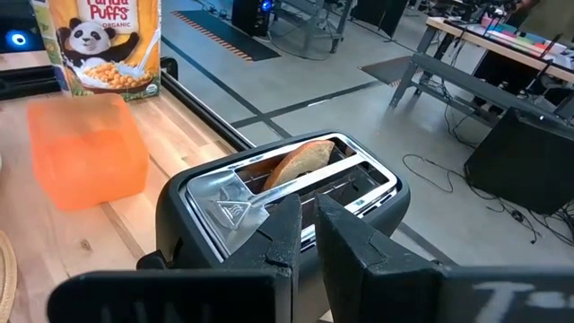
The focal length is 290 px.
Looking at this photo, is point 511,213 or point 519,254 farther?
point 511,213

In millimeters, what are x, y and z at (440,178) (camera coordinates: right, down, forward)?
(1104, 129, 2061)

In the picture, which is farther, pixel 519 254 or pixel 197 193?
pixel 519 254

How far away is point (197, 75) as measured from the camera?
2451 mm

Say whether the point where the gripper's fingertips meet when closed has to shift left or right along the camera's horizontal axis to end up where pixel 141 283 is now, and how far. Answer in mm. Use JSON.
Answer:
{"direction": "left", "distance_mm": 27}

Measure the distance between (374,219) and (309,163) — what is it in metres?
0.081

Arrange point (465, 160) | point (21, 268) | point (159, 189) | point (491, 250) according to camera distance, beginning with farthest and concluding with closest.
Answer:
point (465, 160)
point (491, 250)
point (159, 189)
point (21, 268)

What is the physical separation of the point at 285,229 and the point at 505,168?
232.3 cm

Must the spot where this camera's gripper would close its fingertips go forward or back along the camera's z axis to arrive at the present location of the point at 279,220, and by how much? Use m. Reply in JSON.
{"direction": "back", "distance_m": 0.027}

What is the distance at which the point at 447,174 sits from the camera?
211.5 centimetres

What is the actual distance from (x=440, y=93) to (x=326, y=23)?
4.991 ft

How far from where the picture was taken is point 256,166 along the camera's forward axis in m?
0.274

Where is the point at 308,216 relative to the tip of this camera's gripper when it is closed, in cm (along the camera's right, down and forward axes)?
(0.9, 2.7, 12.9)

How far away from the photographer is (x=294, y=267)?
0.208 feet

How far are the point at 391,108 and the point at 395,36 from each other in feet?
8.174

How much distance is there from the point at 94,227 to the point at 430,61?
2691mm

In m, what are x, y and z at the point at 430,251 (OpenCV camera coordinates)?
(0.772, 0.483, 1.547)

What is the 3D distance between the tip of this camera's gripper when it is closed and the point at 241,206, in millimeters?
127

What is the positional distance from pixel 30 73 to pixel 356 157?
65.8cm

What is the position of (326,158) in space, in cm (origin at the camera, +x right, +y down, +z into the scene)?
(4.4, -0.3, 31.0)

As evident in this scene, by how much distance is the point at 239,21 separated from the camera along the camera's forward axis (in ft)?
11.088

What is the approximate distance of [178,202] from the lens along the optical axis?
224 millimetres

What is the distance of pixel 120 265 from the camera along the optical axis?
0.350 m

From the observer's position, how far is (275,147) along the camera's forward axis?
0.302 m

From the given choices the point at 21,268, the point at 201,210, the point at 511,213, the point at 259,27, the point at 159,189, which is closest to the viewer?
the point at 201,210

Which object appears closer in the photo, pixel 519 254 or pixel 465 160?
pixel 519 254

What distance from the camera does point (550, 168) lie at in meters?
1.799
